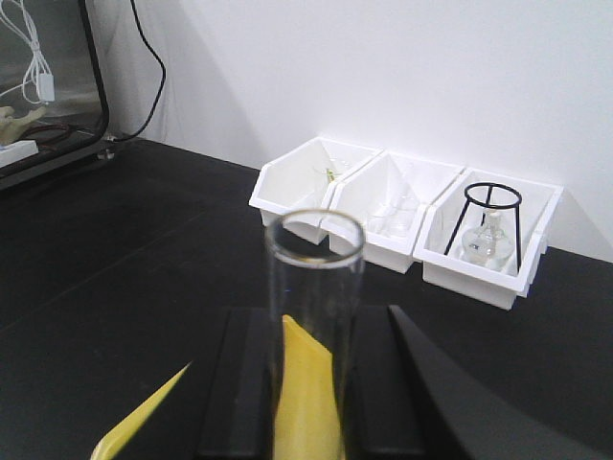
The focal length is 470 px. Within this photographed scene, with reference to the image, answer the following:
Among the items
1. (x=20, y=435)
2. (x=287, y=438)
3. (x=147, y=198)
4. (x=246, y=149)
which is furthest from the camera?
(x=246, y=149)

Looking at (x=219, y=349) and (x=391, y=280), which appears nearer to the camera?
(x=219, y=349)

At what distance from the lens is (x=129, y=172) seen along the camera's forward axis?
1139 millimetres

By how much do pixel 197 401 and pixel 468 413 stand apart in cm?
4.5

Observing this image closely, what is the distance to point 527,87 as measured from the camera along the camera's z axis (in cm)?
74.2

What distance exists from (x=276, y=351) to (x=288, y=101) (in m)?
0.950

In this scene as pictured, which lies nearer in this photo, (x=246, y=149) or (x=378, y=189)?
(x=378, y=189)

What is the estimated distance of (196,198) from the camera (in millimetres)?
1010

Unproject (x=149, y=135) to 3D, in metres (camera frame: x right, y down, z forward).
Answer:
(-0.436, -0.222, 1.318)

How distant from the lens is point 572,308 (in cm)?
68.3

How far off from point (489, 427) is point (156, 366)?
0.599 metres

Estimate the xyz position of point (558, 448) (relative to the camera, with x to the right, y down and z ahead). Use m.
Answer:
(0.034, 0.031, 0.064)

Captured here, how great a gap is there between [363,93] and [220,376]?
0.864 meters

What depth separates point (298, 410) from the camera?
9.7 cm

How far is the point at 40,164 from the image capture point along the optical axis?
109.0 centimetres

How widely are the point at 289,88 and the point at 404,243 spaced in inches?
17.86

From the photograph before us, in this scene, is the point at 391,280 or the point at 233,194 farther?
the point at 233,194

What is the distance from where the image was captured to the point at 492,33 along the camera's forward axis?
73.8 cm

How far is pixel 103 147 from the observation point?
1.190 meters

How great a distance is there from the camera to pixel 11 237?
2.929 ft

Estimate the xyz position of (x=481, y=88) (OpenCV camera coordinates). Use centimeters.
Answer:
(28.6, -20.9, 78.1)

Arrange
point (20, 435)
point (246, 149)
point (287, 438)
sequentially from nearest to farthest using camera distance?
point (287, 438) → point (20, 435) → point (246, 149)

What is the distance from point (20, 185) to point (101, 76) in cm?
31.2
